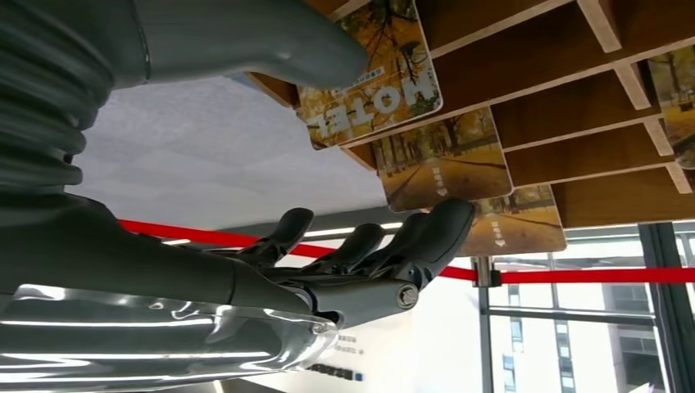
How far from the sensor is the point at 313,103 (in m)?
0.139

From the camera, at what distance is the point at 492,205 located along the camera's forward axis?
174mm

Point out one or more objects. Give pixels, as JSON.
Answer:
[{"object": "card", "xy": [371, 74]}]
